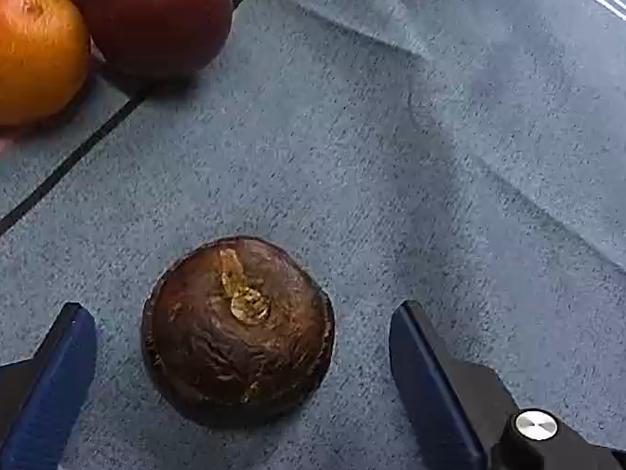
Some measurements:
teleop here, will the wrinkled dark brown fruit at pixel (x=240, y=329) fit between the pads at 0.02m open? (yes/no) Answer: no
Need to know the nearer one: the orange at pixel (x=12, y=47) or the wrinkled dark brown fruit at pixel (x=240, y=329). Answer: the wrinkled dark brown fruit
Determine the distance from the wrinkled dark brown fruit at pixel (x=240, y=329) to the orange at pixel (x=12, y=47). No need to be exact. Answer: about 0.09m
